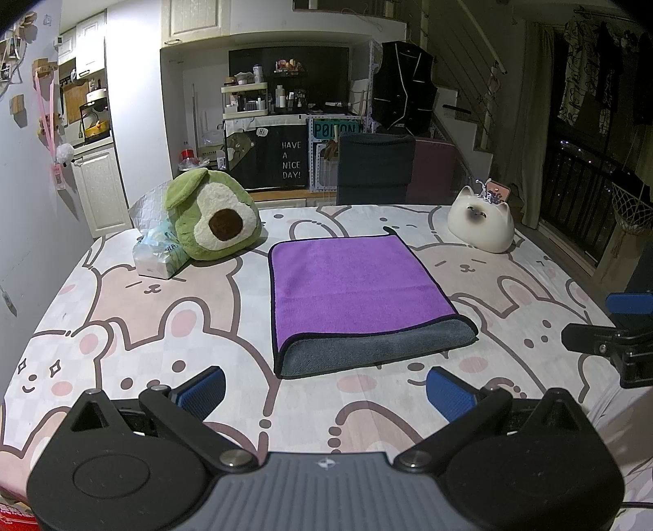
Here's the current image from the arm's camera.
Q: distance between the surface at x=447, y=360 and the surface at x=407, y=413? 10.6 cm
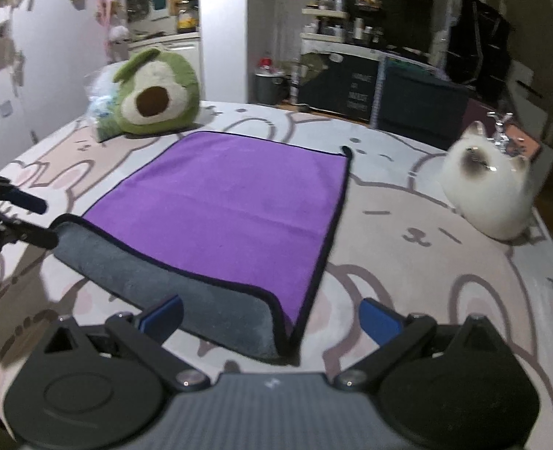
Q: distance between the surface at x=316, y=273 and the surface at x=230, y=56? 214.1 cm
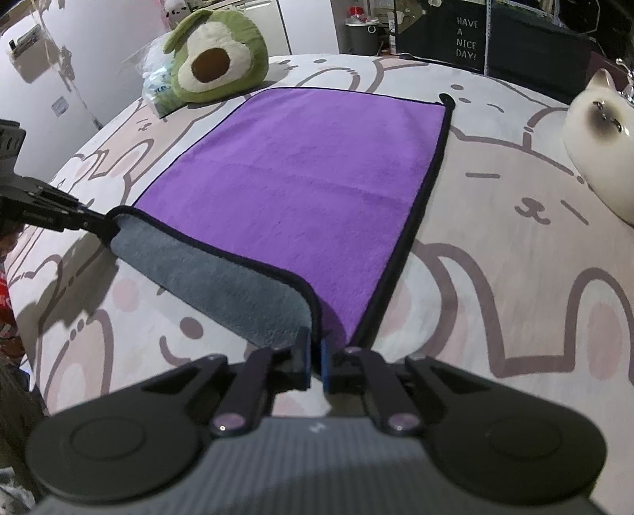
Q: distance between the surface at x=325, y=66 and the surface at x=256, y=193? 33.1 cm
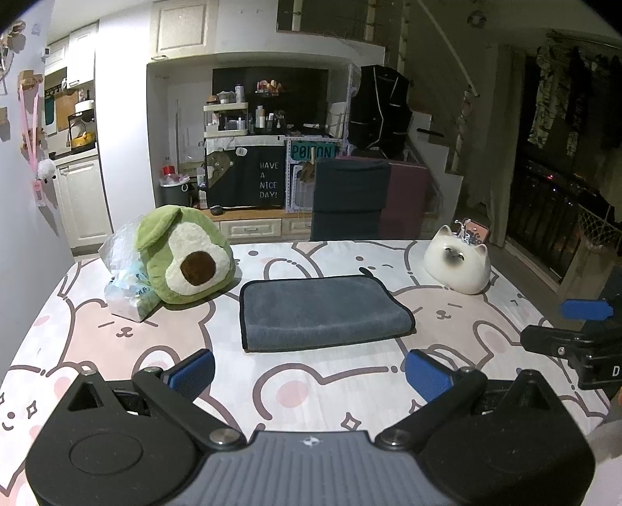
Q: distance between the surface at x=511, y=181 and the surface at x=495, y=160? 26.9 cm
